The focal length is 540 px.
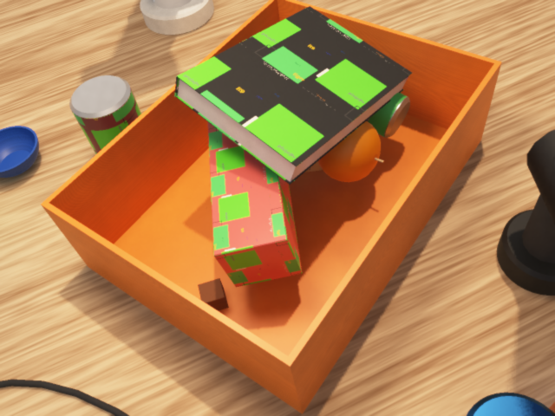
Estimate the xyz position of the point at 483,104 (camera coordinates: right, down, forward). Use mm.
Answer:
(226, -114, 597)

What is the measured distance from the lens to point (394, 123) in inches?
24.35

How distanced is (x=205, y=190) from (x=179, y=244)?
0.271 ft

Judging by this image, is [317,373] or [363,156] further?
[363,156]

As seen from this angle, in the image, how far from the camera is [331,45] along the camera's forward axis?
2.007 feet

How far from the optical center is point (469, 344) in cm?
52.5

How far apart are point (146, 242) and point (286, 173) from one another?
8.83 inches

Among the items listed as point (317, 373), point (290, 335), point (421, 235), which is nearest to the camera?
point (317, 373)

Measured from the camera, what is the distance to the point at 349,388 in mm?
512

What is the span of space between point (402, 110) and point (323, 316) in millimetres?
295

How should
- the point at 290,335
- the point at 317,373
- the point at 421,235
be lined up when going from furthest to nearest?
the point at 421,235 → the point at 290,335 → the point at 317,373

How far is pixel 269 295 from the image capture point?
0.578 m

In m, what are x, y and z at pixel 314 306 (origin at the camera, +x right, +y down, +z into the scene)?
(0.038, 0.102, 0.564)

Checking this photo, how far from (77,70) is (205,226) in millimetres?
398

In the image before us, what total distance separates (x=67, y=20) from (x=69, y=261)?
0.516 meters

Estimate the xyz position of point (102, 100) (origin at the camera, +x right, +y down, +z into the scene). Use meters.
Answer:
(-0.204, -0.126, 0.637)

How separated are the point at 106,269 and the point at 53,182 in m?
0.211

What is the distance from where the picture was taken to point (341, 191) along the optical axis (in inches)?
25.61

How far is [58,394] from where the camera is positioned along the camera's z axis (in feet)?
1.776

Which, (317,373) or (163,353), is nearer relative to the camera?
(317,373)

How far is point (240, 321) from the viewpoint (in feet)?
1.848

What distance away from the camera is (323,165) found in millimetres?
594

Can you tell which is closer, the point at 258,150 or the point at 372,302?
the point at 258,150
